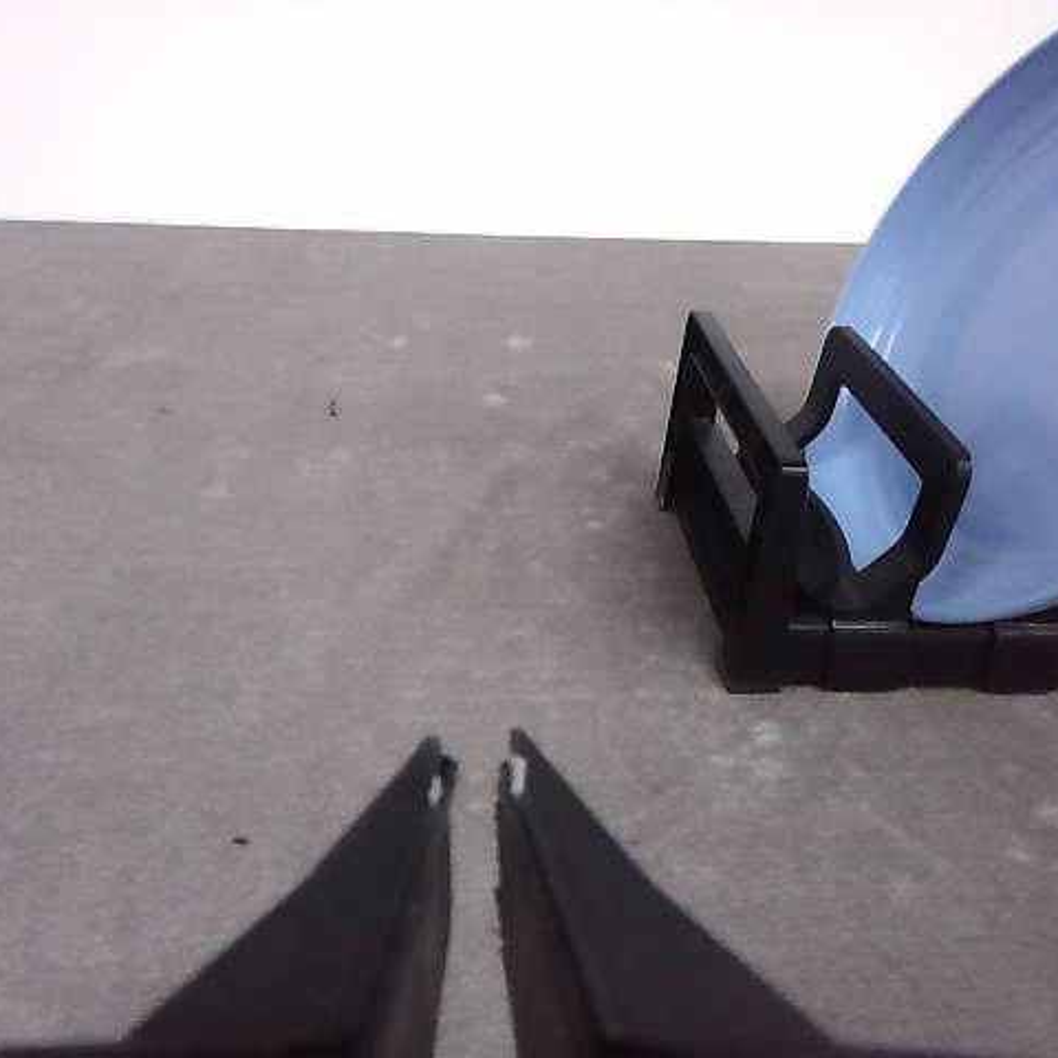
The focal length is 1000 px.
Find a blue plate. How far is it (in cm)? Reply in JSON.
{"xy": [999, 287], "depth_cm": 35.5}
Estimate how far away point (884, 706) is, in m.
0.31
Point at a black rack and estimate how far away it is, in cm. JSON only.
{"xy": [807, 618], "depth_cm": 31.0}
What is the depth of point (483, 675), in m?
0.31
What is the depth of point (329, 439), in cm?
43.9
